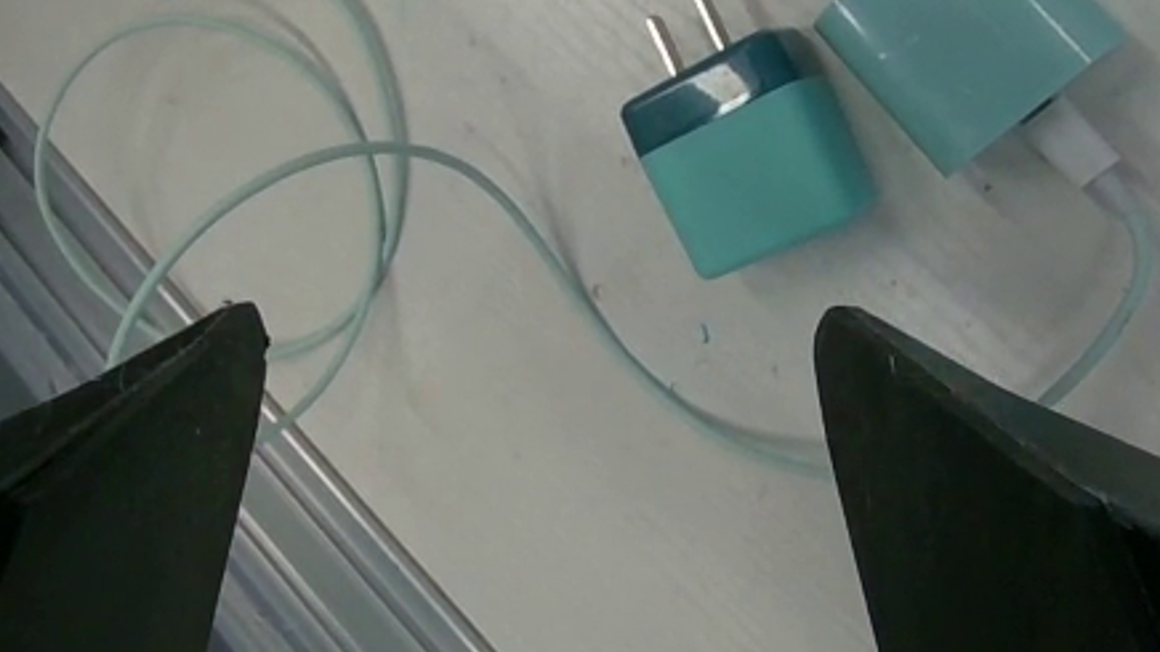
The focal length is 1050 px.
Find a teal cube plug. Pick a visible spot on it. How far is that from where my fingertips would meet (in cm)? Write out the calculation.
Where the fingertips would meet: at (538, 331), depth ≈ 14.9 cm
Teal cube plug: at (754, 163), depth ≈ 22.4 cm
Ahead = object depth - fingertip depth = 22.4 - 14.9 = 7.5 cm
Right of the fingertips ≈ 4.5 cm
Down from the fingertips ≈ -2.7 cm
Distance = √(ahead² + right² + down²) = √(7.5² + 4.5² + (-2.7)²) = 9.2 cm
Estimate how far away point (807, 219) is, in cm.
22.2
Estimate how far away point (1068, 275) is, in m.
0.220
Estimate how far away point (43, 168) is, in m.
0.392
